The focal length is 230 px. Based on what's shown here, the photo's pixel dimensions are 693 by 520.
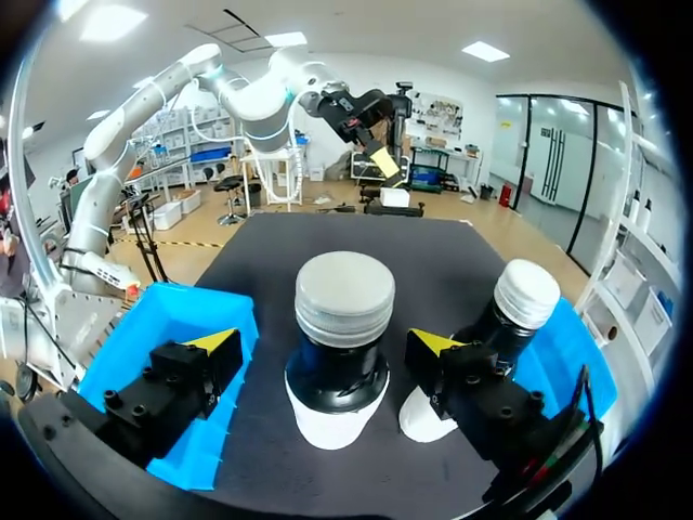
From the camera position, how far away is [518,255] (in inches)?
78.06

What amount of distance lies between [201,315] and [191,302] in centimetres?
2.4

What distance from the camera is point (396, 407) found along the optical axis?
20.5cm

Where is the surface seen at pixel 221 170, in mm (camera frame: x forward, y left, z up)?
(2689, 1522, 1124)

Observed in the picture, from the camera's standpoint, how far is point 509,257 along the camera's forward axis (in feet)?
6.38

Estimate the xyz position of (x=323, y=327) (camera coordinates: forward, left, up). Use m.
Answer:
(0.075, 0.004, -0.025)

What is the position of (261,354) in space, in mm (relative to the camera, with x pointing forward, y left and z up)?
(265, 94, -130)

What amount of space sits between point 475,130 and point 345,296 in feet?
16.99

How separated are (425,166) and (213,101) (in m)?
4.12

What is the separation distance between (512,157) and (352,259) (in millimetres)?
5041

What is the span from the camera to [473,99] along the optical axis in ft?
10.43

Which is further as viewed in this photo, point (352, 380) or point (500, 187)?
point (500, 187)

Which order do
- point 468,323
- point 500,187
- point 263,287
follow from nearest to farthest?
point 468,323
point 263,287
point 500,187

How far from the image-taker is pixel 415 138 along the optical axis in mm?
3791

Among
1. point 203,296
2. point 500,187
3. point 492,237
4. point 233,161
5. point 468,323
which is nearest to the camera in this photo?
point 203,296

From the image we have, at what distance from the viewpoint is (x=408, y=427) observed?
0.553 ft

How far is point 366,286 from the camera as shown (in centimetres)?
8.0

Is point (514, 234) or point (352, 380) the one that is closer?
point (352, 380)

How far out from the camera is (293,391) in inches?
4.16

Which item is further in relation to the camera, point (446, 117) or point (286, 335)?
point (446, 117)

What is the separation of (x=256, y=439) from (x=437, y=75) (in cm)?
505.3

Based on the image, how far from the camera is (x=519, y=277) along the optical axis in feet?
0.29

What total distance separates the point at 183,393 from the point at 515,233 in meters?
3.54
